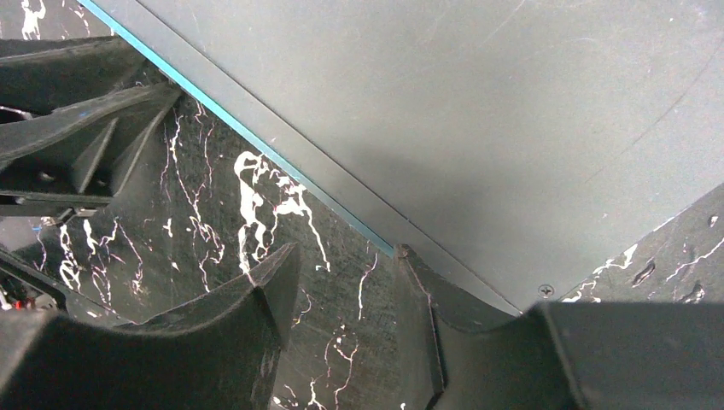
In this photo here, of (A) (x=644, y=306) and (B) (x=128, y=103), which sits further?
(B) (x=128, y=103)

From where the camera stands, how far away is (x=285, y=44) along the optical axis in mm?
146

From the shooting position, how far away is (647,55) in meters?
0.107

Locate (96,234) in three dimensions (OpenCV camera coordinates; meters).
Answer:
(-0.231, 0.022, 0.319)

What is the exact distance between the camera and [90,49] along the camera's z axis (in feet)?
0.660

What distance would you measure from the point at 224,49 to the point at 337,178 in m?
0.073

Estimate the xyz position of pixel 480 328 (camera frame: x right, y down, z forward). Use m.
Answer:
(0.020, 0.021, 0.064)

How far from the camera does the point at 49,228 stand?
34.5cm

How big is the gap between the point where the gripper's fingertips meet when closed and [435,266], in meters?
0.041

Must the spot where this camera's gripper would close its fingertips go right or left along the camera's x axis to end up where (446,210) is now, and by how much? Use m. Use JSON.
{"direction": "right", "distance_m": 0.041}

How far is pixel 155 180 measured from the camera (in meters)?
0.267

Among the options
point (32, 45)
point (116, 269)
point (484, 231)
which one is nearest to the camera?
point (484, 231)

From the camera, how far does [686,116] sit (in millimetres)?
103

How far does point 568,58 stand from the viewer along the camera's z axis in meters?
0.115

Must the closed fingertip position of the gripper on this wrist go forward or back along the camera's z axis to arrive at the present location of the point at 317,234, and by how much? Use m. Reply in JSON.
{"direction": "forward", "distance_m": 0.082}

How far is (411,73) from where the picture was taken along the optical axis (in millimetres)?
133

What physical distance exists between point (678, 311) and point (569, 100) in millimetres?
101

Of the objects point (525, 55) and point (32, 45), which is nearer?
point (525, 55)

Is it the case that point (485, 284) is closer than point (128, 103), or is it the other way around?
point (485, 284)

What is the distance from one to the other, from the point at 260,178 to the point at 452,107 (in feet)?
0.456

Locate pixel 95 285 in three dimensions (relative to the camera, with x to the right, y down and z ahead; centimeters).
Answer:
(-25.8, 7.4, 35.3)

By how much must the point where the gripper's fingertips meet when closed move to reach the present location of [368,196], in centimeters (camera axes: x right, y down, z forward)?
(1.0, -2.3, 0.9)

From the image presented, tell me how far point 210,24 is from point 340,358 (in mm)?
222

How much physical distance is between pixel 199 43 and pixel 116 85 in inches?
4.09

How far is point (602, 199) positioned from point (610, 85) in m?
0.035

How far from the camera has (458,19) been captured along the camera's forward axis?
4.78 inches

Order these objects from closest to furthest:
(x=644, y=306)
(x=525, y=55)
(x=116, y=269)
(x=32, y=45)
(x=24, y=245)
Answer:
(x=644, y=306), (x=525, y=55), (x=32, y=45), (x=116, y=269), (x=24, y=245)
